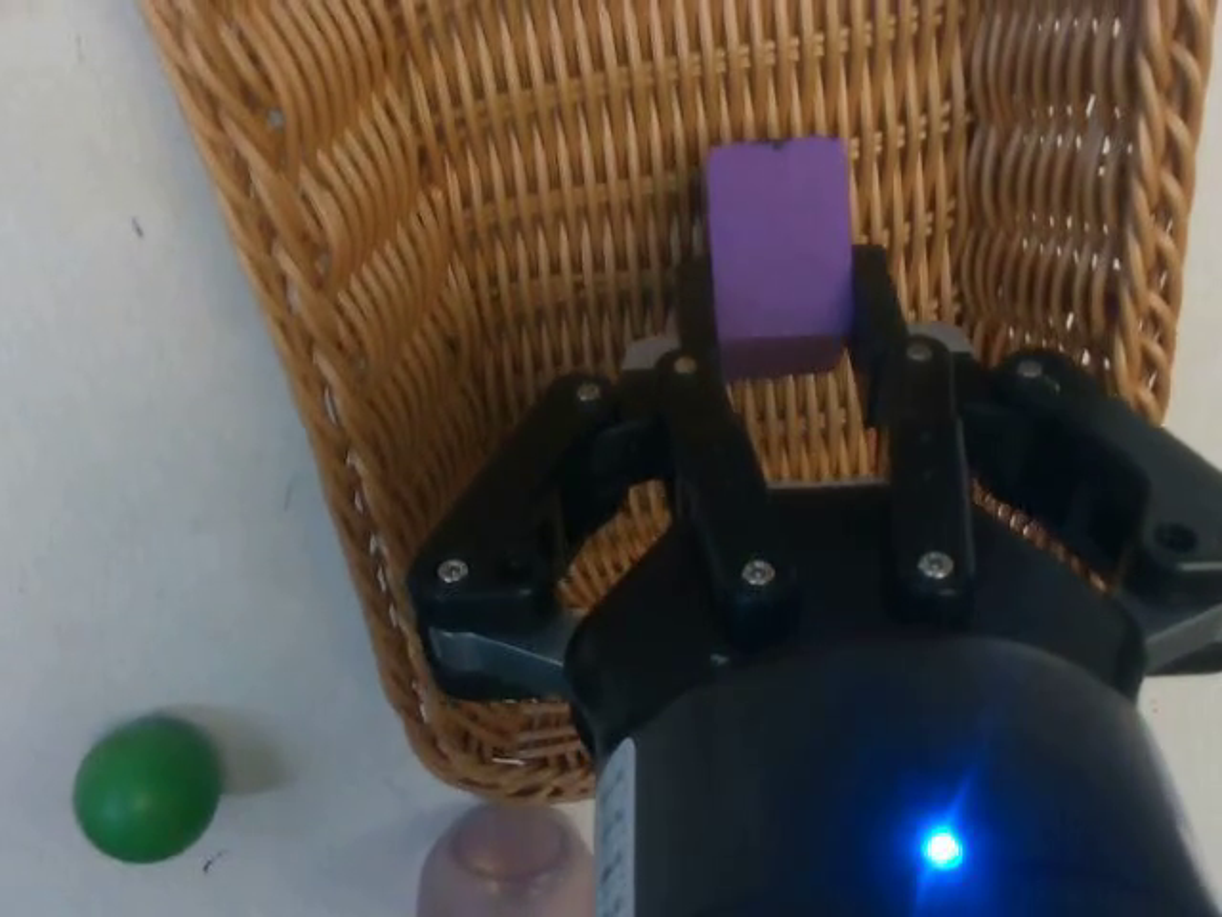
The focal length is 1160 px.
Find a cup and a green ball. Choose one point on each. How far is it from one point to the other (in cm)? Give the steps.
Cup: pixel (508, 864), depth: about 41.9 cm
Green ball: pixel (144, 788), depth: about 36.1 cm
Offset across the image: about 11.5 cm
Depth offset = 41.9 - 36.1 = 5.8 cm
Straight-line distance = sqrt(offset across the image^2 + depth offset^2) = sqrt(11.5^2 + 5.8^2) = 12.9 cm
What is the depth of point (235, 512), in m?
0.342
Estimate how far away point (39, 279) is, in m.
0.297
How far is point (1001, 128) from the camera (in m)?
0.271
